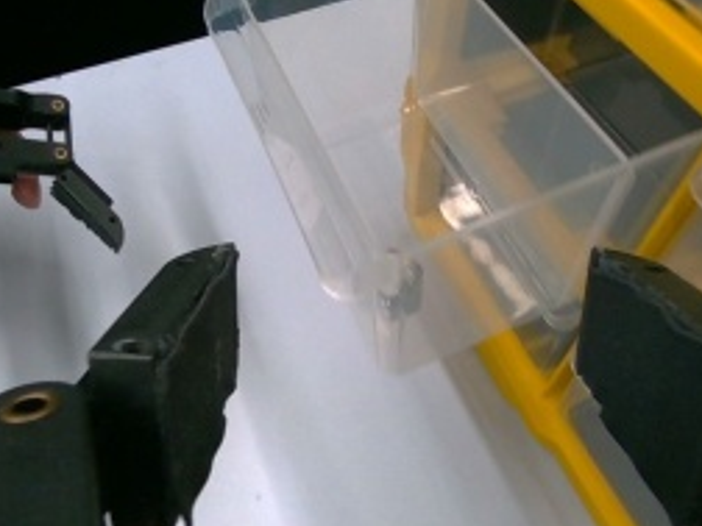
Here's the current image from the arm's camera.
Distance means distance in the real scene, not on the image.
- measured distance the spot at pixel (352, 516) to the spot at pixel (658, 360): 24.1 centimeters
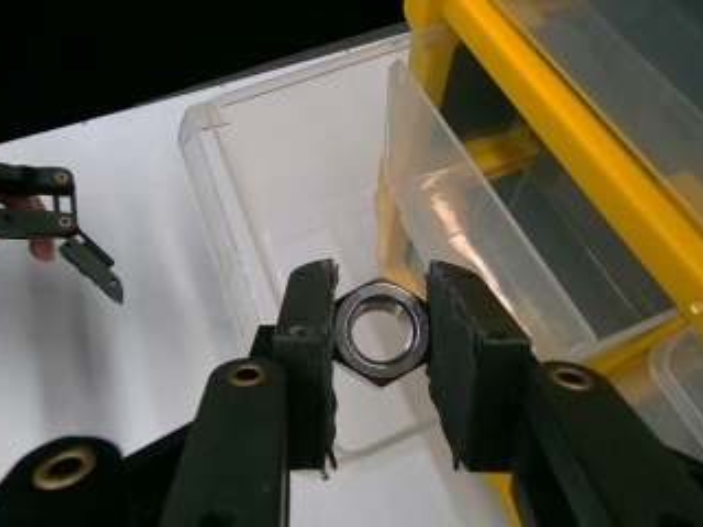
- measured distance the spot at pixel (137, 444) to the spot at pixel (442, 93): 26.3 centimeters
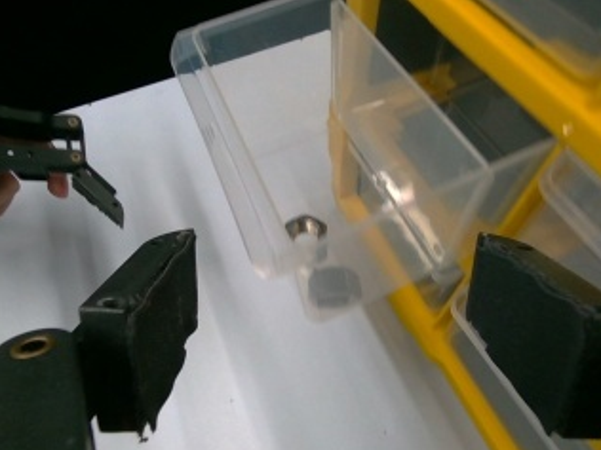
- measured distance the spot at pixel (276, 236) to the drawer located at (271, 141): 13.1 centimeters
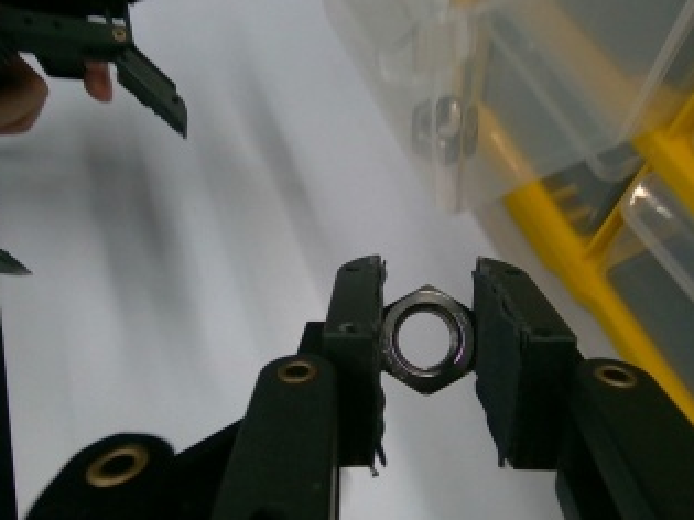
- measured distance the hex nut located at (426, 336) to the spot at pixel (219, 223): 14.9 centimeters
